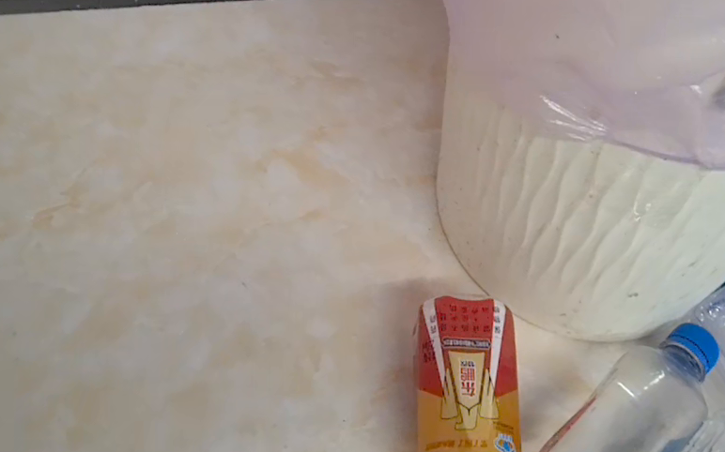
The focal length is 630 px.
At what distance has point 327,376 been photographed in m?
0.403

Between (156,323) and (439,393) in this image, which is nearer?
(439,393)

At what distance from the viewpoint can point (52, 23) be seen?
1.827 feet

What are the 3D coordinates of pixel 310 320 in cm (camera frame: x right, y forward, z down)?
(-3.2, 42.2, 5.7)

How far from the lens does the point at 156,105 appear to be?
0.515 meters

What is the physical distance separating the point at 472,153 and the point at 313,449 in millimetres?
188

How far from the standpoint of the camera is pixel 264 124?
50.8 centimetres

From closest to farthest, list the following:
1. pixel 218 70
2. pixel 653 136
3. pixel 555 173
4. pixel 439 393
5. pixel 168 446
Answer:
pixel 653 136 < pixel 555 173 < pixel 439 393 < pixel 168 446 < pixel 218 70

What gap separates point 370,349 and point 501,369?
0.096 m

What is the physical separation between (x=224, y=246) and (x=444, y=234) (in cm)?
15.6

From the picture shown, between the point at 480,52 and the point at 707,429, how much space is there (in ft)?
0.808

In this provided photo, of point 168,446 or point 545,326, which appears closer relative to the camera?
point 168,446

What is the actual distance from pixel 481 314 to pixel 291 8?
0.346 m

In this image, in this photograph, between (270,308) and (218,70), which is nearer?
(270,308)

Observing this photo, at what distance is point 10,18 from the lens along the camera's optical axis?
55.8cm

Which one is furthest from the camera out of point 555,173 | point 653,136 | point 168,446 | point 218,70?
point 218,70

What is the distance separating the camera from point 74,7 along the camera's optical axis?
589mm

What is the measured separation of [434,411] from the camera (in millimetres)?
343

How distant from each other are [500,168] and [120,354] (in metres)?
0.256

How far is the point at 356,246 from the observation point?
45.3cm

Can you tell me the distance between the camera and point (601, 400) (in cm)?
35.0

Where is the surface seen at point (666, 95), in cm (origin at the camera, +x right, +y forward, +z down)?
(11.4, 22.4, -4.6)

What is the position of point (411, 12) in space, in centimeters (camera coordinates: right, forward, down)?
(5.0, 58.7, -18.9)
